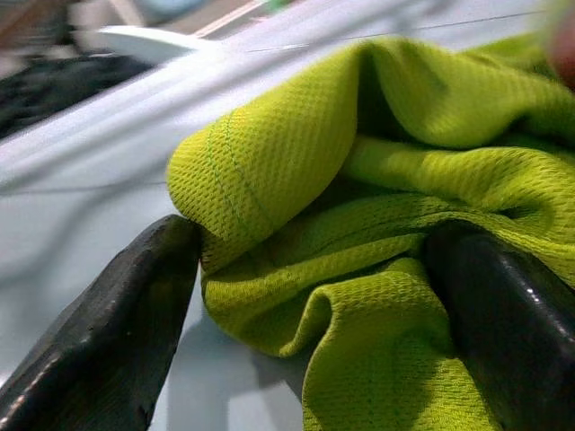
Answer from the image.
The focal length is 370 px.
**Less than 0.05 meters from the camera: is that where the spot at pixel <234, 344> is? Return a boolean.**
false

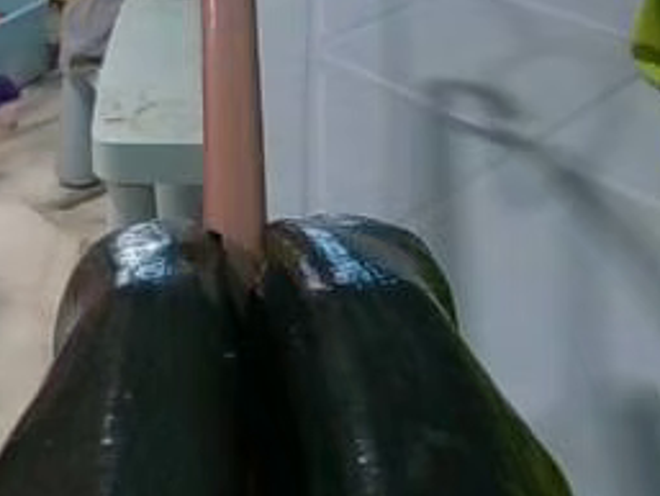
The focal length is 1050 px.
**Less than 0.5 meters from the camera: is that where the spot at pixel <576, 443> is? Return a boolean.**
true

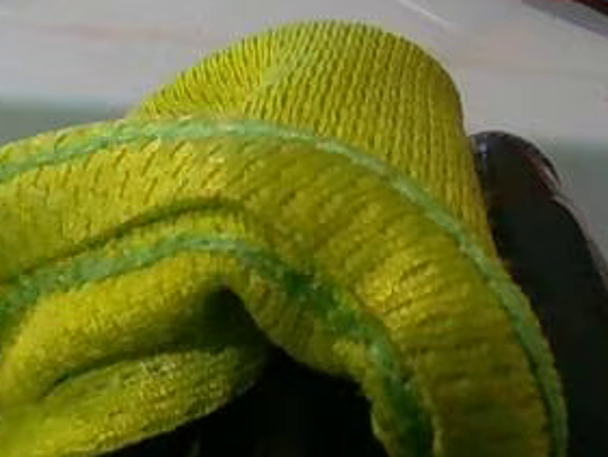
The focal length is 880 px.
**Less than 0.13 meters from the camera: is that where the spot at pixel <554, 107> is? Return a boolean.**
false

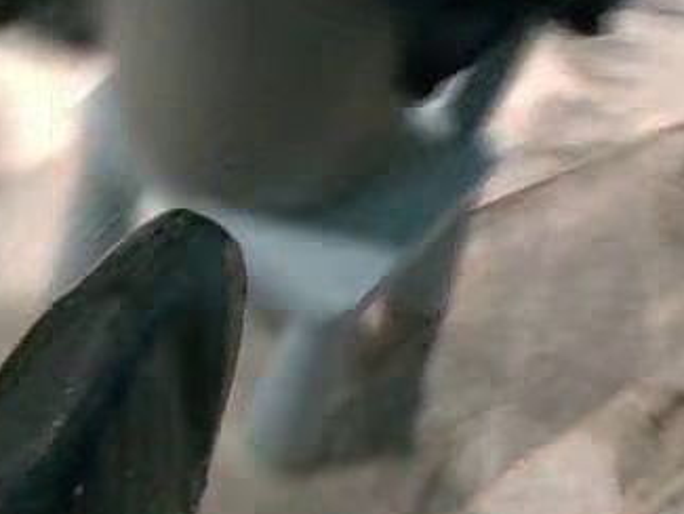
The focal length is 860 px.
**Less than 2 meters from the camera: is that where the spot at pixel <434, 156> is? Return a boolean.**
true

